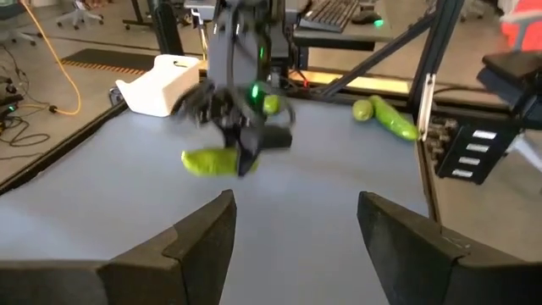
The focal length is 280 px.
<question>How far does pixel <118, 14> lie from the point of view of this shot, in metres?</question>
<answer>Roughly 4.561 m from the viewpoint.</answer>
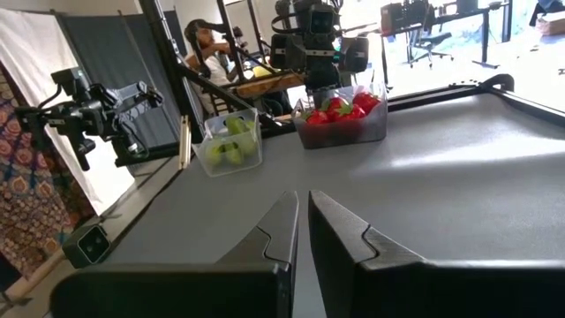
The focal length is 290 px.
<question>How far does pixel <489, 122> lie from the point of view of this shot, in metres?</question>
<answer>Roughly 0.522 m from the viewpoint.</answer>
